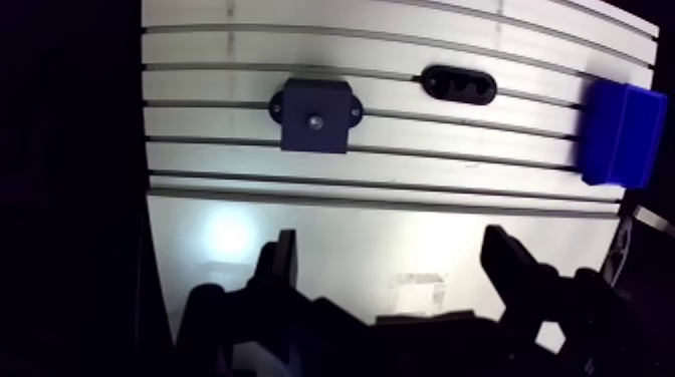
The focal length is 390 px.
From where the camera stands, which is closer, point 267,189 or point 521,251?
point 521,251

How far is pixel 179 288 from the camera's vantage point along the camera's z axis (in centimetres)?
57.9

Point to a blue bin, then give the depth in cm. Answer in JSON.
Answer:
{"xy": [615, 131], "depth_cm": 42.9}

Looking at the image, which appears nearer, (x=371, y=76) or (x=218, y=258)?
(x=371, y=76)

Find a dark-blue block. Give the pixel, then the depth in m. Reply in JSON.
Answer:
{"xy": [316, 114], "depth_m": 0.416}

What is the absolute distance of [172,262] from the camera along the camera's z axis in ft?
1.83

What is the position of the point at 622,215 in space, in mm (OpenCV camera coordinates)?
(555, 42, 556)

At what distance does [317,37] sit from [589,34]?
1.322 ft

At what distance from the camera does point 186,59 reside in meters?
0.45

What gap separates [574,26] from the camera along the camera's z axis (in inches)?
16.99

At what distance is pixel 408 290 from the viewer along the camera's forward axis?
0.59 m

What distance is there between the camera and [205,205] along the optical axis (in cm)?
52.1

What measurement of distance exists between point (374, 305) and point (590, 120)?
45.8 cm

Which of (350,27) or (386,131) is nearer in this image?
(350,27)

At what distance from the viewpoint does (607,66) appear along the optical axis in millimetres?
453

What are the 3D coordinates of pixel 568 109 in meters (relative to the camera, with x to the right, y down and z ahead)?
(0.367, -0.124, 0.483)

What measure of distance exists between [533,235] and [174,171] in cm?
56.1

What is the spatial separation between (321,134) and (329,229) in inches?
6.52

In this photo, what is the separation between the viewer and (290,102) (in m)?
0.41

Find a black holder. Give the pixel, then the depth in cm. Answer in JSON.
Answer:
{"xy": [459, 84], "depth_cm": 44.5}
